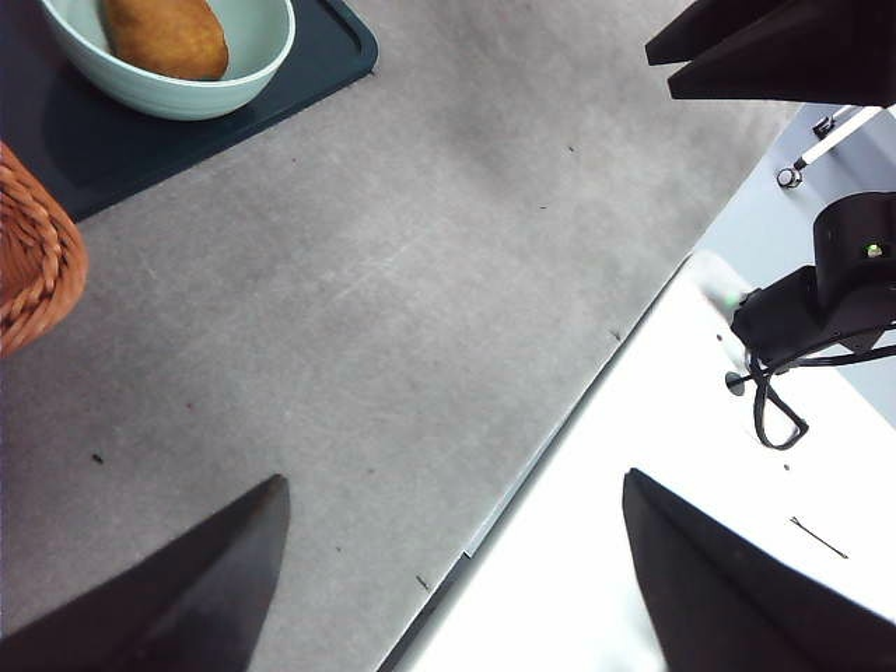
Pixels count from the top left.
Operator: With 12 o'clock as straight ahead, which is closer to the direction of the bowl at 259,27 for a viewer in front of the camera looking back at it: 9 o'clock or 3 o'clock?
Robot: 3 o'clock
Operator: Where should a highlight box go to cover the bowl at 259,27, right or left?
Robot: left
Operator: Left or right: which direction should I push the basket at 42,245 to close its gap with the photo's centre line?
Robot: right
